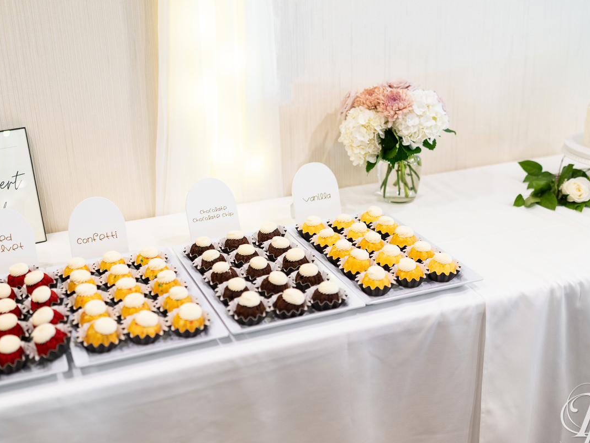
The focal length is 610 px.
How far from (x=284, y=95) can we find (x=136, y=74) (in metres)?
0.40

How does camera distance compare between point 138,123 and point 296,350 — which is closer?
point 296,350

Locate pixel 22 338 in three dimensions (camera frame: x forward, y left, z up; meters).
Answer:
(1.06, 0.47, -0.20)

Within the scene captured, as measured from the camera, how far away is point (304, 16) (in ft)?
5.24

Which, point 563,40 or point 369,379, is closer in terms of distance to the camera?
point 369,379

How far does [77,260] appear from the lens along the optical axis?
1256 mm

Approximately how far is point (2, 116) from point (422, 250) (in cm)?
102

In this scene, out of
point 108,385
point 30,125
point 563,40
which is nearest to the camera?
point 108,385

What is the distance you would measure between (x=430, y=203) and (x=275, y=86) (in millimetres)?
539

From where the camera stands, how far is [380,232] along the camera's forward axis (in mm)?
1421

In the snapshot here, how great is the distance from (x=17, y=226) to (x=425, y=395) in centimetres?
92

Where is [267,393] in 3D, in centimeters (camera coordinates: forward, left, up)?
(109, 5, -31)

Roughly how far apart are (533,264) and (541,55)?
86 centimetres

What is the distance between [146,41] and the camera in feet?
4.85

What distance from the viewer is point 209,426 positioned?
1072 mm

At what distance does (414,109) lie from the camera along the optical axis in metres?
1.51

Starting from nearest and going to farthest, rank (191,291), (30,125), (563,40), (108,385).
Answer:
(108,385) < (191,291) < (30,125) < (563,40)

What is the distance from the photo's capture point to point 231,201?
57.1 inches

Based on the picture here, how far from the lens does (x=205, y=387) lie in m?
1.05

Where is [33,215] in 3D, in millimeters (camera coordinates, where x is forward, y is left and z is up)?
(1486, 639, 14)

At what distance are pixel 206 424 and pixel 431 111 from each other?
0.93m

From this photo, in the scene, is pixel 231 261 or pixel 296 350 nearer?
pixel 296 350

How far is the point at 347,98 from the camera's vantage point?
5.39 ft
